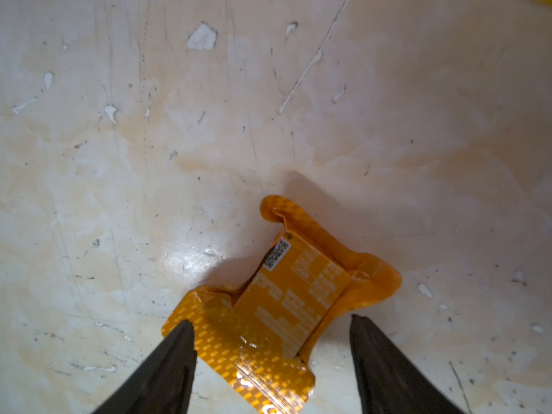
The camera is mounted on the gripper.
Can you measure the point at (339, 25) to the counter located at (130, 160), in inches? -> Around 4.4 in, point to point.
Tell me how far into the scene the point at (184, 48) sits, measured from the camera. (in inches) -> Estimated at 4.1 in.
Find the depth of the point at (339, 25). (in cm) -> Approximately 9.8 cm.
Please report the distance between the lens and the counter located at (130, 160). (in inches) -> Looks like 4.4 in.
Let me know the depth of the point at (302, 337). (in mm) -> Roughly 95 mm from the viewpoint.
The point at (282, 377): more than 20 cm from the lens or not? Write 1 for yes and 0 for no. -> 0
